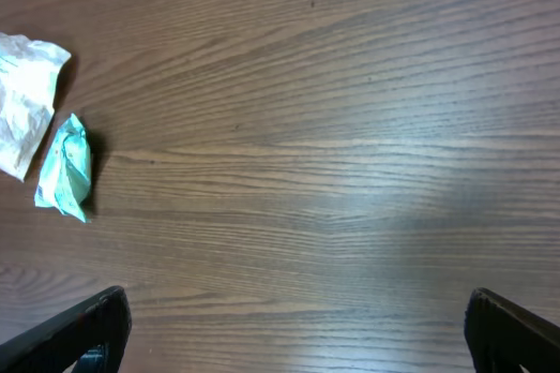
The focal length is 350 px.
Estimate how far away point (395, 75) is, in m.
0.320
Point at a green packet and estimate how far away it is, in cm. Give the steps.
Position in the image: (64, 185)
Edges: (59, 210), (81, 125)
Size in pixels = √((81 − 59)² + (210 − 125)²) = 88 px
Real size ≈ 10.8 cm
Depth = focal length × real size / size in pixels = 350 × 10.8 / 88 = 43.0 cm
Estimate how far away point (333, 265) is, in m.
0.342
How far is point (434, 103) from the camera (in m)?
0.309
